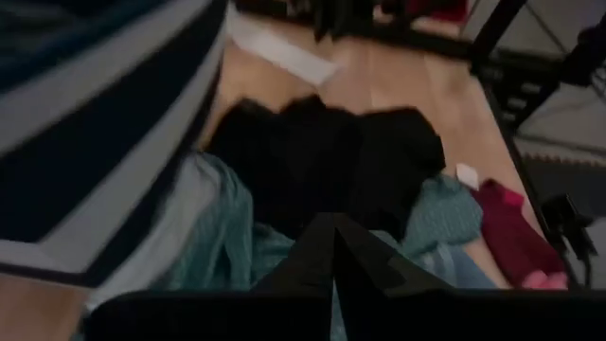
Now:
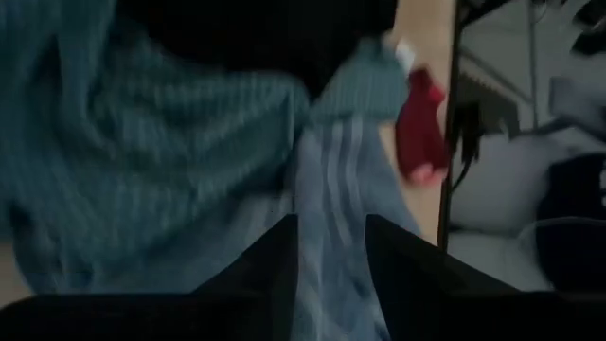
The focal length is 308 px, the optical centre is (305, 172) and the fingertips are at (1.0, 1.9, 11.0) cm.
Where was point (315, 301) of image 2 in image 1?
out of view
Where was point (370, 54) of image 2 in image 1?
[434, 188]
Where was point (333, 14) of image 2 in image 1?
[394, 174]
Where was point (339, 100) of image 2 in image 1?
[421, 236]
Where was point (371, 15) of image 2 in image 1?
[422, 164]
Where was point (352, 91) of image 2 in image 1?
[430, 225]
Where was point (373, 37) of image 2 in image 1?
[432, 177]
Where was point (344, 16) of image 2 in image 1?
[402, 173]
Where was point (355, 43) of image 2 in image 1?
[418, 187]
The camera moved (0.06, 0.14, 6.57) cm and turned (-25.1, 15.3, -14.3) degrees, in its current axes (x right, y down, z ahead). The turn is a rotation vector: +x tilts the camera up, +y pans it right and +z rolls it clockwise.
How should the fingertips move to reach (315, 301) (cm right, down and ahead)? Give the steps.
In image 1: out of view, so can't triangulate
Depth by eye ≈ 19.4 cm
Right of the camera = (x − centre x) × depth / focal length = (315 − 305) × 19.4 / 308 = 0.6 cm
Down from the camera = (y − centre y) × depth / focal length = (301 − 172) × 19.4 / 308 = 8.1 cm
From the fingertips = (right, down, depth) − fingertips = (0.6, 8.1, 19.4) − (1.0, 1.9, 11.0) = (-0.4, 6.2, 8.4) cm
Between the fingers? no
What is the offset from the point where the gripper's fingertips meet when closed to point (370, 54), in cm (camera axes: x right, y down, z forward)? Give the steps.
In image 1: (434, 188)
Lens distortion: small, but the point shifts too little to triangulate reliably
Depth by eye ≈ 28.0 cm
Right of the camera = (x − centre x) × depth / focal length = (370 − 305) × 28.0 / 308 = 5.9 cm
Down from the camera = (y − centre y) × depth / focal length = (54 − 172) × 28.0 / 308 = -10.7 cm
From the fingertips = (right, down, depth) − fingertips = (5.9, -10.7, 28.0) − (1.0, 1.9, 11.0) = (4.9, -12.6, 17.0) cm
Between the fingers? no
